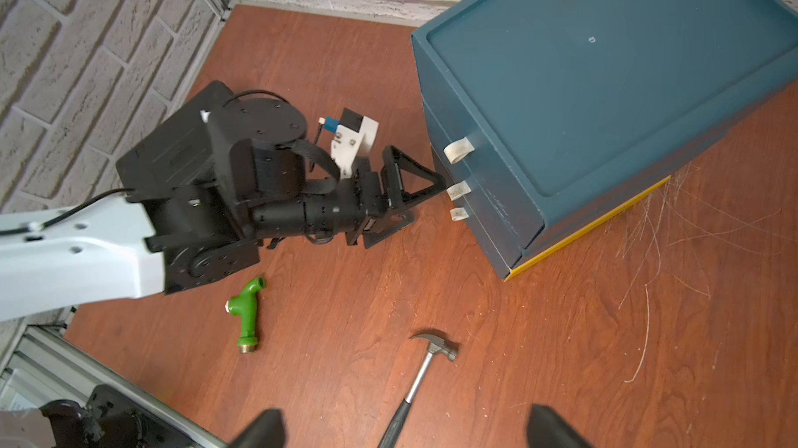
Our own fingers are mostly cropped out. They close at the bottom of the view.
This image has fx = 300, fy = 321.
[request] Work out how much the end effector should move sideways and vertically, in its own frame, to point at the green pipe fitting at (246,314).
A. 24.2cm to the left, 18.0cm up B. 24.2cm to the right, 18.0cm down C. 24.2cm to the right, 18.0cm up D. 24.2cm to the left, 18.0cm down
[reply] D
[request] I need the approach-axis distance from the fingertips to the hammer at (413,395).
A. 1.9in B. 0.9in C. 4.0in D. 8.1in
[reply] D
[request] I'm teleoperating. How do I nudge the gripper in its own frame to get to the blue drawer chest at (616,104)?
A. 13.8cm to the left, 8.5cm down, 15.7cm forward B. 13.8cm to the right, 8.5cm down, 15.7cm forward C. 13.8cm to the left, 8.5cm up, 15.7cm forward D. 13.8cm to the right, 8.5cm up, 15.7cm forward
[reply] D
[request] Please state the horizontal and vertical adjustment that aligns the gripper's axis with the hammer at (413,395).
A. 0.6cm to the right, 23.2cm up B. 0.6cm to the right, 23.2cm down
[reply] B
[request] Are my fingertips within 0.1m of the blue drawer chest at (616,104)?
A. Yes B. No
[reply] B
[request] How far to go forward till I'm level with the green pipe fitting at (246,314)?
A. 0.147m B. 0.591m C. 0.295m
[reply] C
